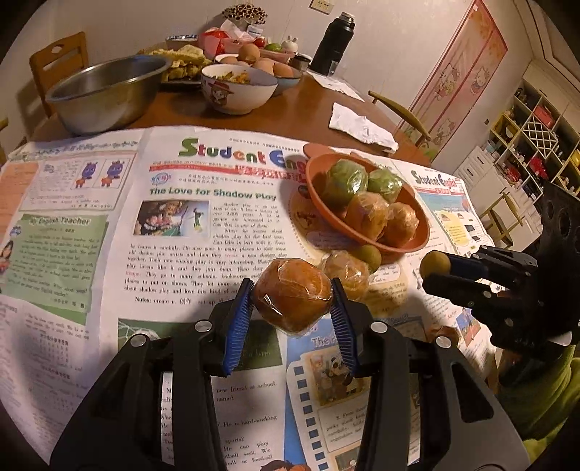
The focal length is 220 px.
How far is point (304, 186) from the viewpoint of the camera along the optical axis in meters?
0.229

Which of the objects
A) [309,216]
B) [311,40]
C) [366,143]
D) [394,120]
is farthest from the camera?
[394,120]

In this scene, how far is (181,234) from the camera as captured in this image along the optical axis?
151 millimetres

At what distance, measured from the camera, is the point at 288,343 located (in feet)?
0.433

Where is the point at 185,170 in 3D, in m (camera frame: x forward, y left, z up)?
(0.185, 0.096, 0.056)

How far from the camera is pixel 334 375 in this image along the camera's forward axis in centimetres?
12.6

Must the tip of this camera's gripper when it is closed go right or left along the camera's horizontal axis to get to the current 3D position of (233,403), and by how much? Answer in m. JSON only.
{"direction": "left", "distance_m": 0.032}

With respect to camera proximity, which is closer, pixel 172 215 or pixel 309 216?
pixel 172 215

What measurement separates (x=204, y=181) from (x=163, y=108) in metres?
0.185

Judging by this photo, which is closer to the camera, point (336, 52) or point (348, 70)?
point (336, 52)

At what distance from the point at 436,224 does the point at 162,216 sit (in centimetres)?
35.0

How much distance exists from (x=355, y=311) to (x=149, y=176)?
19.6cm

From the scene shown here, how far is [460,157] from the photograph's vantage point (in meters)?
2.206

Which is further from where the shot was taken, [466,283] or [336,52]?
[336,52]

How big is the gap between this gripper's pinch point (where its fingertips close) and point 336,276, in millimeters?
32

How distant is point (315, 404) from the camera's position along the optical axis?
4.34 inches

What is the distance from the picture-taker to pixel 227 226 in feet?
0.552

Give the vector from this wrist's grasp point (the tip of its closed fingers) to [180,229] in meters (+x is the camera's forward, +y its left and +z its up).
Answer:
(0.022, 0.081, 0.036)

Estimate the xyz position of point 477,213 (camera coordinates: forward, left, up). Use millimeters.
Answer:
(2189, -2512, 235)

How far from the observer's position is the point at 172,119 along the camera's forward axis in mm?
240

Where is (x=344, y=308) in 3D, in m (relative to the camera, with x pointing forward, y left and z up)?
(0.092, -0.024, -0.034)

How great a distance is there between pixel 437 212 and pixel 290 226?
0.930 ft

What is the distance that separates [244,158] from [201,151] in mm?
46

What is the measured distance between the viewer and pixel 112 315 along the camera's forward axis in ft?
0.329

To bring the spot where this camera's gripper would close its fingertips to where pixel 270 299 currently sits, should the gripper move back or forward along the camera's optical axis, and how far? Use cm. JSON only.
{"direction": "back", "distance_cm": 3.0}

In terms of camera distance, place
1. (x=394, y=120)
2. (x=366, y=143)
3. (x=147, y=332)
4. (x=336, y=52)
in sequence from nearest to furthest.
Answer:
(x=147, y=332)
(x=366, y=143)
(x=336, y=52)
(x=394, y=120)

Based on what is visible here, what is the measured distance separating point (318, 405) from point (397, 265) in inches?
6.04
